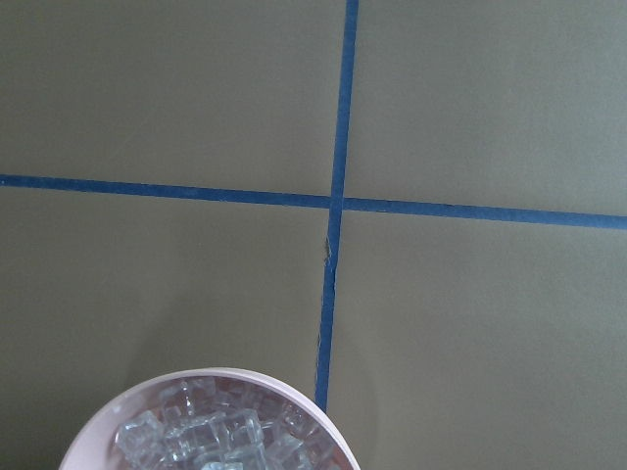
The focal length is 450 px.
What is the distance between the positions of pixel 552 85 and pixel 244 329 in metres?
0.315

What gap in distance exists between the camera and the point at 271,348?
0.367 metres

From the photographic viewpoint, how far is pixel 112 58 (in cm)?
39.1

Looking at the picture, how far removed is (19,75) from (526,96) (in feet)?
1.416

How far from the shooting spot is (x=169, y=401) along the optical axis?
1.039 ft

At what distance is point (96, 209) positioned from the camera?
38.5cm

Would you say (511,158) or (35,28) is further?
(35,28)

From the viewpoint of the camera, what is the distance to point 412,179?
365mm

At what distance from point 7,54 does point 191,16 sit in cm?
17.0

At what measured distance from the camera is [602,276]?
13.77 inches

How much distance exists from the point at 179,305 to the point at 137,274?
0.146 feet

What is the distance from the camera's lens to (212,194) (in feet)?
1.240

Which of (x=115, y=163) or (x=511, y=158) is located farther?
(x=115, y=163)

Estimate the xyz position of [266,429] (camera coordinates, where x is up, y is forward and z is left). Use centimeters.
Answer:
(-13.2, 30.5, 3.2)

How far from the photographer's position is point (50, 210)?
0.389 m

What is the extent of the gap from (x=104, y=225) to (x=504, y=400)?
0.354m

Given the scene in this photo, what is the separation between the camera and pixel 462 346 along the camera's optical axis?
355mm

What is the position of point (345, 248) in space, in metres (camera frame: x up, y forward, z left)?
(-0.012, 0.367, -0.025)

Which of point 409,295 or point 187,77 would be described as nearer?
point 409,295

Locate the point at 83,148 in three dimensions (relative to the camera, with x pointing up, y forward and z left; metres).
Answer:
(0.073, 0.389, 0.198)
